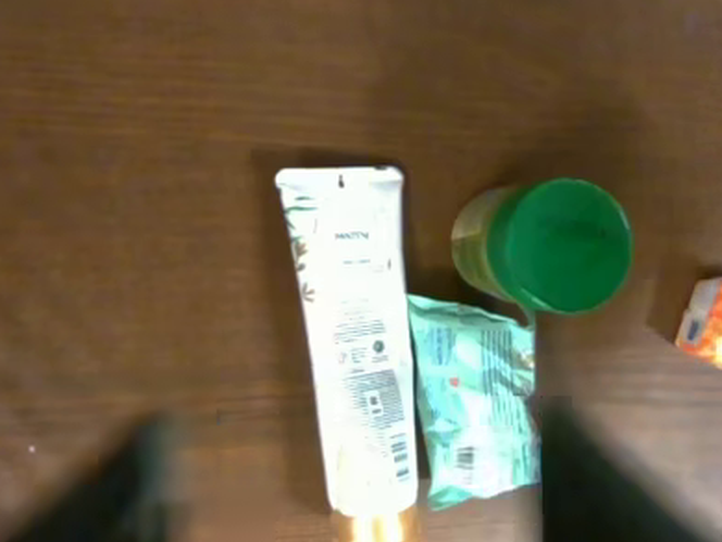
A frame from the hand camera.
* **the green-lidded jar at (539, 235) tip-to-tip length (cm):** 9.7
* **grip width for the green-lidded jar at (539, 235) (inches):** 2.4
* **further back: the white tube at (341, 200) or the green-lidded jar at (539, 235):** white tube
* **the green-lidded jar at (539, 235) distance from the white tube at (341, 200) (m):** 0.109
